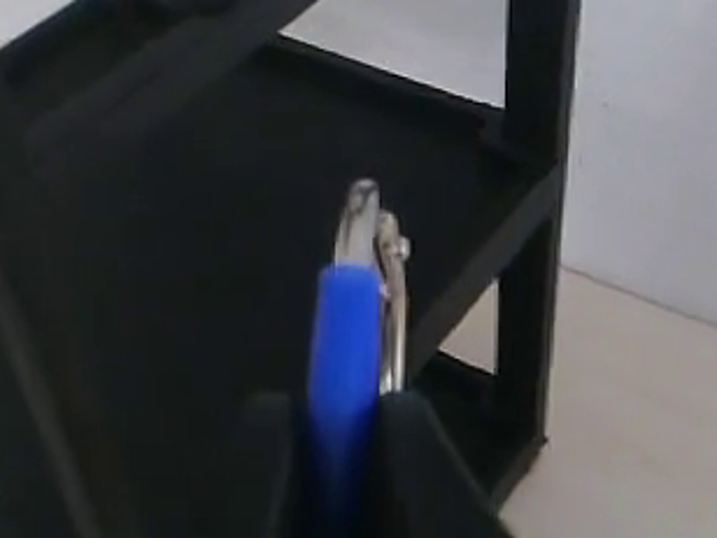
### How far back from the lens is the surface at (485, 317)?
0.589 m

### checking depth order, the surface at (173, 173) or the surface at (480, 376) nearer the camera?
the surface at (173, 173)

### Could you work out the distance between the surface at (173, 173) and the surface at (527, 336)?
0.164 m

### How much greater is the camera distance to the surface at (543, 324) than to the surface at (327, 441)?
0.368 m

